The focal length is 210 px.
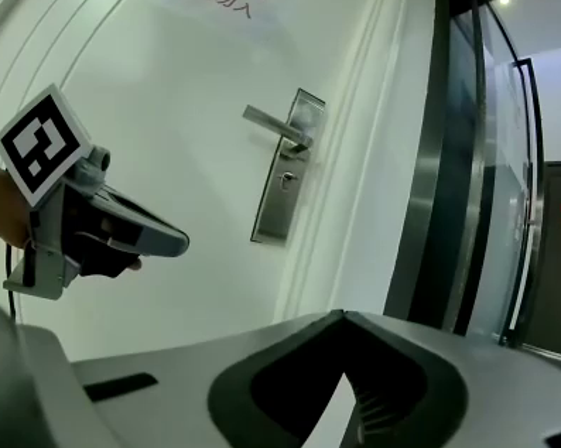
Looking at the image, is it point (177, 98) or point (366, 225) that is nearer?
point (177, 98)

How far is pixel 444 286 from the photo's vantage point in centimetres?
47.4

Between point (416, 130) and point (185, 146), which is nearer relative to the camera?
point (185, 146)

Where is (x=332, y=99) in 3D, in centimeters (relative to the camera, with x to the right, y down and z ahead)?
(10.8, -29.0, 44.0)

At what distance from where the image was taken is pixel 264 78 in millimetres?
392

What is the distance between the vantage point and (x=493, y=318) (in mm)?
544

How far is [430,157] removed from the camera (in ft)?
1.545

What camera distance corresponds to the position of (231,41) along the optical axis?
358mm

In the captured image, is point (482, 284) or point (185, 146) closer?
point (185, 146)

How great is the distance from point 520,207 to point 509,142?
34.1 cm

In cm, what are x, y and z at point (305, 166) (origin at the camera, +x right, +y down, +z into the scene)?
(4.9, -11.9, 43.0)

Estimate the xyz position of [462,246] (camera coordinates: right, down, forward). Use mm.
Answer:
(420, 61, 380)

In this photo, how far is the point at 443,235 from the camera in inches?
18.08

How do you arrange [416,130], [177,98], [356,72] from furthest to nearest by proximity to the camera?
[416,130] > [356,72] > [177,98]

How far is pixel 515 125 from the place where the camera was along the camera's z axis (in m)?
0.515

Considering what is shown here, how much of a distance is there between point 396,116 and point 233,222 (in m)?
0.480

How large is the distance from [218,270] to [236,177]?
17.3 centimetres

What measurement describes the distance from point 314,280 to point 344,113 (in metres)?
0.370

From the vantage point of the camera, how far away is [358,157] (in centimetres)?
42.8

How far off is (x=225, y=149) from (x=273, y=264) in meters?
0.239

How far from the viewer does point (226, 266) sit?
16.09 inches

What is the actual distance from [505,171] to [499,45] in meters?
0.758

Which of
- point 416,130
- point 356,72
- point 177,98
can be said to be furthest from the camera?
point 416,130
